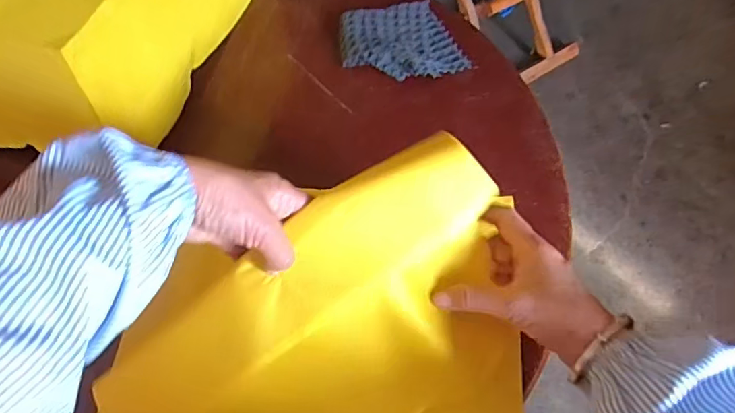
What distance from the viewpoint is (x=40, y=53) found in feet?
1.551

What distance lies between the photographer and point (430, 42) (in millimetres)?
644

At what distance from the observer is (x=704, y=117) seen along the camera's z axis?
1.259m

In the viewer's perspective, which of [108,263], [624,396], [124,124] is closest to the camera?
[108,263]

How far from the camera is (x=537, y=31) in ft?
4.227

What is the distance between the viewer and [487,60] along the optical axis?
63.4cm

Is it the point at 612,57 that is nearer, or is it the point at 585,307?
the point at 585,307

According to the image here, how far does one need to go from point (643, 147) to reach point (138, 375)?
112.8 cm

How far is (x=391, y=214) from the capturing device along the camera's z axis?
1.281ft

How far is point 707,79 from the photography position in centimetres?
129.5

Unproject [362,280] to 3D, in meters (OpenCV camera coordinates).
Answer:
(-0.004, 0.056, 0.392)

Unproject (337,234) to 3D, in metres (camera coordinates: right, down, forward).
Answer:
(-0.023, 0.021, 0.394)

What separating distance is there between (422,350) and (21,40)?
17.44 inches

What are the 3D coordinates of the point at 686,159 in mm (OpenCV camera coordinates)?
(743, -107, 1284)

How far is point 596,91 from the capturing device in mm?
1279

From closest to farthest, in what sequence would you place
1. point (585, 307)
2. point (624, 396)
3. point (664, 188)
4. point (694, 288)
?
point (624, 396), point (585, 307), point (694, 288), point (664, 188)

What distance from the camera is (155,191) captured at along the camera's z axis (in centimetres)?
28.4

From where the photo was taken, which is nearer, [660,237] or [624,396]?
[624,396]

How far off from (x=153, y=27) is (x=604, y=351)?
1.549ft

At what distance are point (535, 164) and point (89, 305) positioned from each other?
1.462 feet

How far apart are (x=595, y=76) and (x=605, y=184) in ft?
0.969

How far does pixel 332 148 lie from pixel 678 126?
104.1 centimetres

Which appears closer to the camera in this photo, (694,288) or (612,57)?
(694,288)
